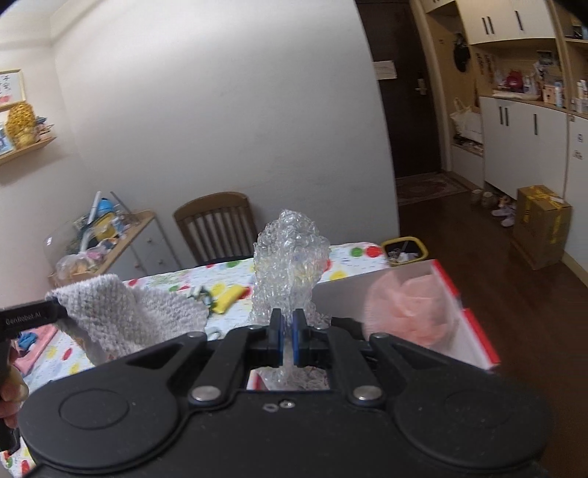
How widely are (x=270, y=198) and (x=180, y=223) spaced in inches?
19.79

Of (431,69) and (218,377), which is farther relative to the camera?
(431,69)

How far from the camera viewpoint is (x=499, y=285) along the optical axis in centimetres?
126.0

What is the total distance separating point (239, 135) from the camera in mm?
1204

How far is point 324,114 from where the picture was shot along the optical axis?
1150mm

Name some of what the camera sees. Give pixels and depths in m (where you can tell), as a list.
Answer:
- red-edged box (463, 320): 0.293 m
- cardboard box (540, 224)
- pink mesh pouf (404, 305)
- wooden chair (217, 228): 1.432 m
- yellow bin (404, 250): 1.424 m

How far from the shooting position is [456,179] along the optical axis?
2516mm

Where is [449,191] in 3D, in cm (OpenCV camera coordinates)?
(160.1, -59.7, 234.4)

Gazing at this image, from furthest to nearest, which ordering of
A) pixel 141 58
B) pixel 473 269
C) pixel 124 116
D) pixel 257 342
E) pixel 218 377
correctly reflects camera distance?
pixel 473 269 > pixel 124 116 > pixel 141 58 > pixel 257 342 > pixel 218 377

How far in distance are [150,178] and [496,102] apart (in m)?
2.497

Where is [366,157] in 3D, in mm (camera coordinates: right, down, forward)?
(381, -461, 1251)

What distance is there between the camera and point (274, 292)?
15.5 cm

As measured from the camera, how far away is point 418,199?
235.8 cm

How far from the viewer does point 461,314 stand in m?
0.298

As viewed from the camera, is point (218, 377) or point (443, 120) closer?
point (218, 377)

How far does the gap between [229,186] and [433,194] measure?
2.025 meters

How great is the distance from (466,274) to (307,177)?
1129 mm

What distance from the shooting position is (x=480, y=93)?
5.267 feet
